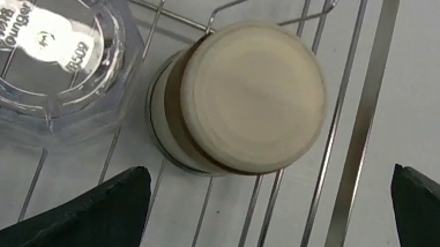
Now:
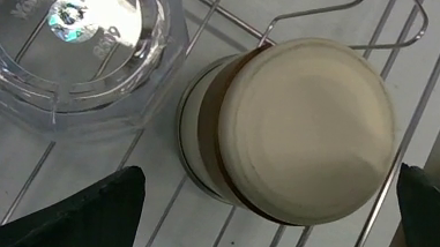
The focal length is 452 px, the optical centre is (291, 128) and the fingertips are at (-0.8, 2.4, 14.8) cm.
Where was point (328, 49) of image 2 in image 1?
[259, 28]
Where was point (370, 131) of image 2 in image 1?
[306, 90]
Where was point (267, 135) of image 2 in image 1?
[223, 107]
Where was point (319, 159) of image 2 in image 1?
[268, 119]
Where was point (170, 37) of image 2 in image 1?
[127, 42]
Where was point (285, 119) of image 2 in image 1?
[234, 92]
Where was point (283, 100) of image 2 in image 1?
[229, 77]
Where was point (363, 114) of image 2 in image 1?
[298, 78]
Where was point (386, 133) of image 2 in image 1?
[319, 89]
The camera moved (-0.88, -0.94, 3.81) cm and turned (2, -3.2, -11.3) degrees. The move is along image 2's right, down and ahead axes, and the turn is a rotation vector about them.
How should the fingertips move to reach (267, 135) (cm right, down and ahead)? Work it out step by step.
In image 1: (223, 107)
Lens distortion: small
Without the rotation = (223, 107) rotated by (-2, 3.2, 11.3) degrees = (252, 112)
Shift in y = 112 - 135 = -23 px
Pixels from centre = 112 - 128 = -16 px
Depth = (focal length × move down - pixels from centre × move ahead) / shift = (452 × (-0.94) - (-16) × 3.81) / (-23) = (-424.88 - (-60.96)) / (-23) = -363.92 / (-23) = 15.8 cm
Right of the camera = (x - centre x) × depth / focal length = (267 - 291) × 15.8 / 452 = -0.8 cm
Down from the camera = (y - centre y) × depth / focal length = (135 - 128) × 15.8 / 452 = 0.2 cm
Offset = (right, down, depth) - fingertips = (-0.8, 0.2, 15.8) - (-0.8, 2.4, 14.8) = (0.0, -2.2, 1.0) cm
Between the fingers? no
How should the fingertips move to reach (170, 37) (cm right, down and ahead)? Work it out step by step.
In image 1: (127, 42)
Lens distortion: small
Without the rotation = (127, 42) rotated by (-2, 3.2, 11.3) degrees = (174, 32)
Shift in y = 32 - 37 = -5 px, too small to triangulate
Depth ≈ 13.4 cm
Right of the camera = (x - centre x) × depth / focal length = (170 - 291) × 13.4 / 452 = -3.6 cm
Down from the camera = (y - centre y) × depth / focal length = (37 - 128) × 13.4 / 452 = -2.7 cm
Offset = (right, down, depth) - fingertips = (-3.6, -2.7, 13.4) - (-0.8, 2.4, 14.8) = (-2.8, -5.1, -1.4) cm
Between the fingers? no
